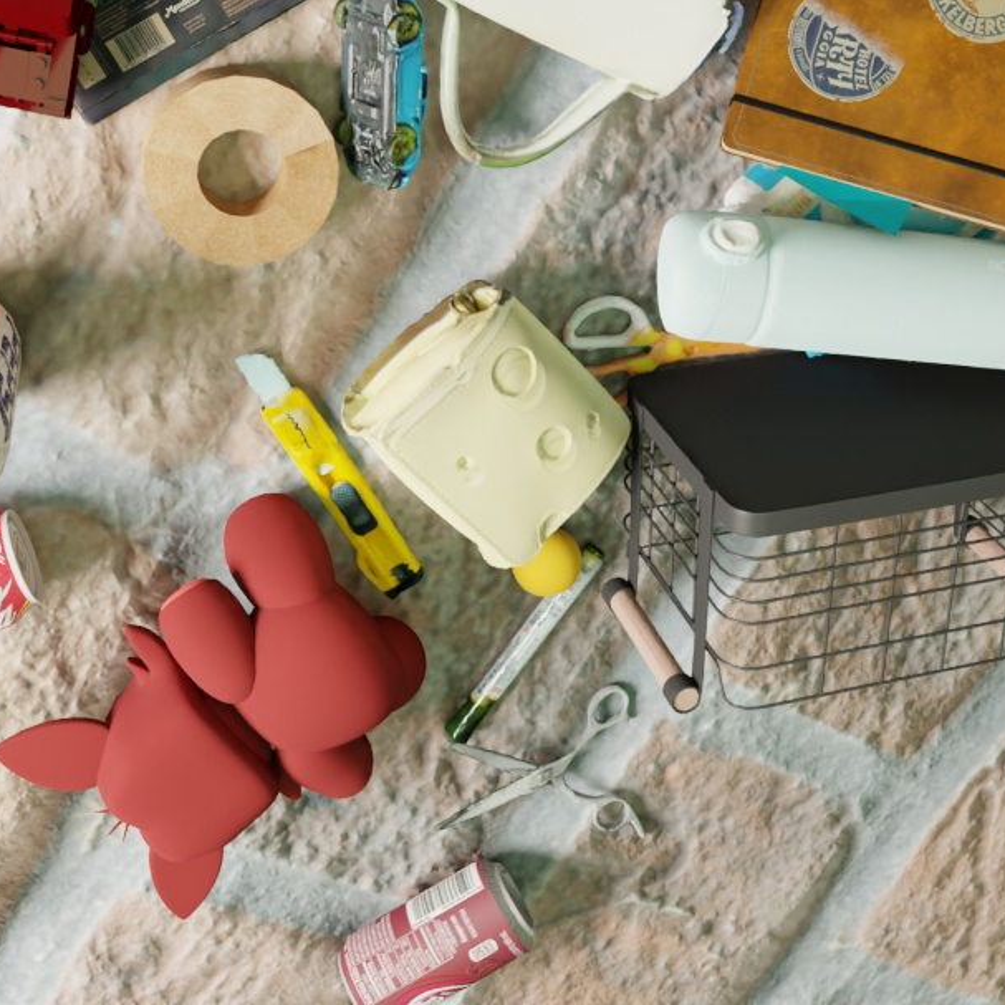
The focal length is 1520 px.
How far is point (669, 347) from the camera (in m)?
0.837
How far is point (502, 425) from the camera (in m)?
0.758
